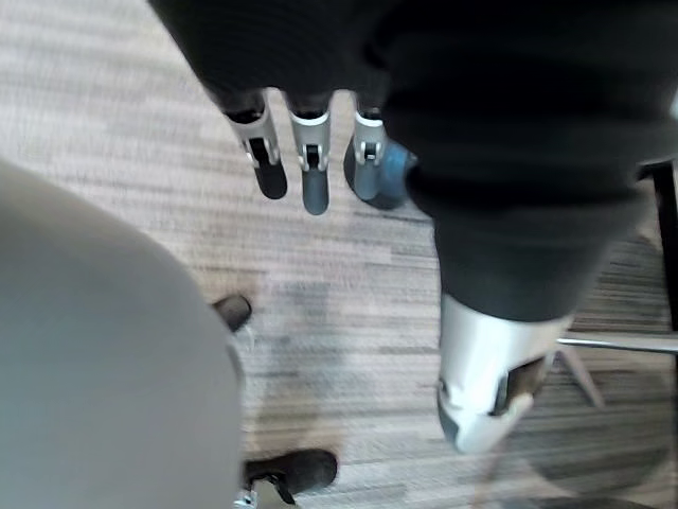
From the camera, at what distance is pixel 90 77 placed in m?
0.558

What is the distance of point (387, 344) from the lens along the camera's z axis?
63.0 cm

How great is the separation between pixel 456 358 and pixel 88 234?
0.127 metres

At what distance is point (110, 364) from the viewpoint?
3.93 inches

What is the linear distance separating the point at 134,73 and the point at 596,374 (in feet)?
3.841

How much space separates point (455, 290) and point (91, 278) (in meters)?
0.112

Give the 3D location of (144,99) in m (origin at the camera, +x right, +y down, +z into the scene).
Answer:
(-0.370, -0.299, 0.579)

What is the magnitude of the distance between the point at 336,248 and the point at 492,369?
0.553 metres

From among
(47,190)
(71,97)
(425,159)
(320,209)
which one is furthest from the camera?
(71,97)

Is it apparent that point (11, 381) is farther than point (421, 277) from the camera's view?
No

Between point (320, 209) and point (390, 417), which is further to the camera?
point (390, 417)

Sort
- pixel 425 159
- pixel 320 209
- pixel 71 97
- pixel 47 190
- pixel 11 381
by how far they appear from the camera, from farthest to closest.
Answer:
pixel 71 97
pixel 320 209
pixel 47 190
pixel 11 381
pixel 425 159

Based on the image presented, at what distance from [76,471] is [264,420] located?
1.663ft

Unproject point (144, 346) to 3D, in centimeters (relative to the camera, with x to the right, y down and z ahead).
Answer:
(-7.1, 2.9, 11.2)

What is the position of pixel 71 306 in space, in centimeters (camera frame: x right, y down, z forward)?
(-8.2, 1.3, 9.5)

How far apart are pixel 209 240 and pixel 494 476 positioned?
0.724 m

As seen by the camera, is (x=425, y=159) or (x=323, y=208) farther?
(x=323, y=208)

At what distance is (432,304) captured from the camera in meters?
0.674

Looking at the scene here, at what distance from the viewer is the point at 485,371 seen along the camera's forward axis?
0.085 m

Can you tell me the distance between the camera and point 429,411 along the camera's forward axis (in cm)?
63.5

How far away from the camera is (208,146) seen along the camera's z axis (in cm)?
59.5

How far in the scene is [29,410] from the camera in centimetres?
8.0

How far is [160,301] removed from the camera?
126 millimetres
